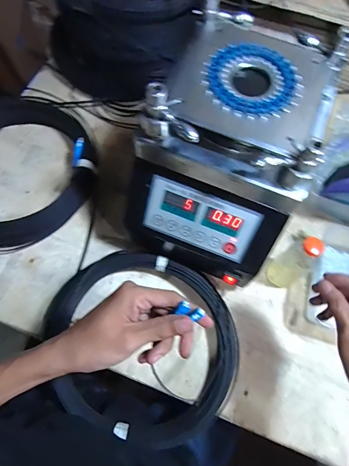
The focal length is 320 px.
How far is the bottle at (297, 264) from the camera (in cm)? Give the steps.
Edges: (269, 283), (318, 238)
True span ≈ 10.7 cm
Span in the image = √((318 - 269)² + (283 - 238)²) = 67 px
Depth = focal length · true span / span in the image = 320 · 10.7 / 67 = 51.1 cm
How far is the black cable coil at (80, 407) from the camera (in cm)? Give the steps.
Edges: (140, 253), (140, 444)
True span ≈ 29.9 cm
Span in the image = 444 - 253 = 191 px
Depth = focal length · true span / span in the image = 320 · 29.9 / 191 = 50.1 cm
